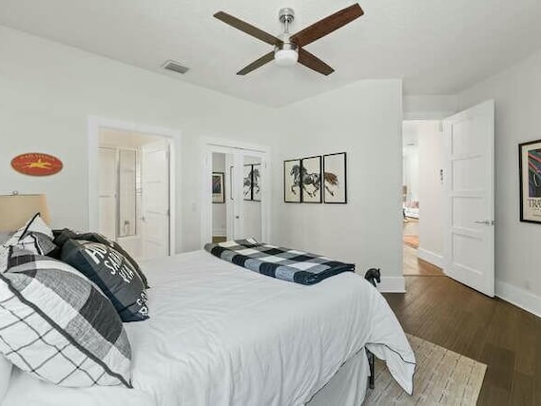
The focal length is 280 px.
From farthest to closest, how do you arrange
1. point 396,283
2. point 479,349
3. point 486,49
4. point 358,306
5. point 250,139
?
point 250,139, point 396,283, point 486,49, point 479,349, point 358,306

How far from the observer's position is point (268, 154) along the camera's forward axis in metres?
4.66

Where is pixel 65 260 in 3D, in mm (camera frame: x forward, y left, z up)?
(1167, 857, -237)

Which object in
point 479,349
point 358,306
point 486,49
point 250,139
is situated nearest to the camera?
point 358,306

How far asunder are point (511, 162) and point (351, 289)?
3100 millimetres

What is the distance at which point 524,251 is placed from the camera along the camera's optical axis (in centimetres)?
316

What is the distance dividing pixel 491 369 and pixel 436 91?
11.7 ft

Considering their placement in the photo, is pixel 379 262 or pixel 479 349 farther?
pixel 379 262

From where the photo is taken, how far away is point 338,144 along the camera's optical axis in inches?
157

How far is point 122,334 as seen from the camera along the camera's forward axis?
35.2 inches

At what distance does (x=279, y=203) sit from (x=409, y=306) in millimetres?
2465

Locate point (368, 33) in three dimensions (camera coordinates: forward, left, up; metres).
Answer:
(2.53, -0.88, 1.53)

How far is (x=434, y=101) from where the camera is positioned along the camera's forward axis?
13.8 ft

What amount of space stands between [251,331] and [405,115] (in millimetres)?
4147

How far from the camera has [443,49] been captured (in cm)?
286

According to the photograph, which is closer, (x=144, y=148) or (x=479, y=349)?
(x=479, y=349)

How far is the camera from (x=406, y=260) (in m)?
5.26

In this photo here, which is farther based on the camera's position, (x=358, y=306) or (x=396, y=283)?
(x=396, y=283)

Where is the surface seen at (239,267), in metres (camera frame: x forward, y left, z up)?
(2.04, 0.23, -0.47)

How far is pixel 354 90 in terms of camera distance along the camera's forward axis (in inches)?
148

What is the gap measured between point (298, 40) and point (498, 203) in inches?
127

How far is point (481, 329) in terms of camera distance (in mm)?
2610

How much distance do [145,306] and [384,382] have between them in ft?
5.49
